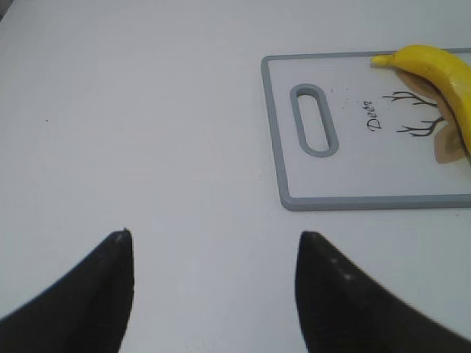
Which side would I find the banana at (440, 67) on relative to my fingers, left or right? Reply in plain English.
Aligning the TCP with the banana at (440, 67) requires a shift to the right.
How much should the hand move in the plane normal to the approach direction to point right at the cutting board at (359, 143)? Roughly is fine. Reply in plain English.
The alignment correction needed for the cutting board at (359, 143) in the gripper's frame is 16 centimeters right and 7 centimeters down.
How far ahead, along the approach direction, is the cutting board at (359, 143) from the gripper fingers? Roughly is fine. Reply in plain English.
To be level with the cutting board at (359, 143), the gripper must still advance 31 centimeters.
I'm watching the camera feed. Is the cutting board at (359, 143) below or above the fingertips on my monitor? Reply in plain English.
In the picture, the cutting board at (359, 143) is above the fingertips.
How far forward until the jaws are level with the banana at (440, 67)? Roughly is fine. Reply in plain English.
In the pointing direction, the distance still to close between the jaws and the banana at (440, 67) is 36 centimeters.
